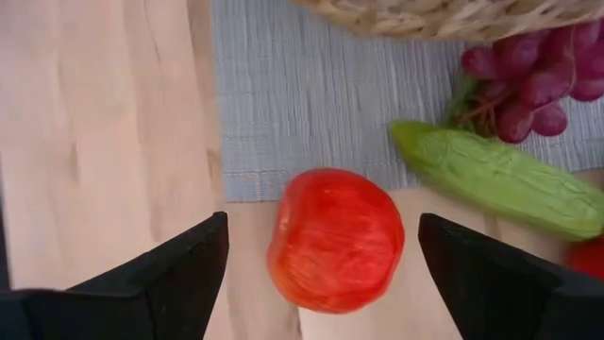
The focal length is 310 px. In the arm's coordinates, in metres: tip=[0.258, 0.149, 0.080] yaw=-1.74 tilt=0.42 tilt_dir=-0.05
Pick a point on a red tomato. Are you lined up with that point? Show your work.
Red tomato: pixel (336, 240)
Spot straight below the gripper: (326, 216)
Error right in the image ≈ 0.005 m
Error up in the image ≈ -0.009 m
Image right, in the arm's axes = (cos(yaw), sin(yaw)) = (cos(-1.74), sin(-1.74)) = (-0.168, -0.986)
Image up, in the arm's axes = (-sin(yaw), cos(yaw)) = (0.986, -0.168)
Move = error right * image right + error up * image up = 0.005 * (-0.168, -0.986) + (-0.009) * (0.986, -0.168) = (-0.010, -0.003) m
New position = tip + move = (0.258, 0.149) + (-0.010, -0.003) = (0.248, 0.146) m
Distance to move = sqrt((-0.010)^2 + (-0.003)^2) = 0.010 m
Lined up (within 0.02 m)? 0.010 < 0.02, so yes
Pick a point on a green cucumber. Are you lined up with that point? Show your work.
Green cucumber: pixel (499, 184)
Spot straight below the gripper: (326, 216)
Error right in the image ≈ 0.095 m
Error up in the image ≈ 0.015 m
Image right, in the arm's axes = (cos(yaw), sin(yaw)) = (cos(-1.74), sin(-1.74)) = (-0.168, -0.986)
Image up, in the arm's axes = (-sin(yaw), cos(yaw)) = (0.986, -0.168)
Move = error right * image right + error up * image up = 0.095 * (-0.168, -0.986) + 0.015 * (0.986, -0.168) = (-0.001, -0.096) m
New position = tip + move = (0.258, 0.149) + (-0.001, -0.096) = (0.257, 0.053) m
Distance to move = sqrt((-0.001)^2 + (-0.096)^2) = 0.096 m
Lined up (within 0.02 m)? 0.096 >= 0.02, so no
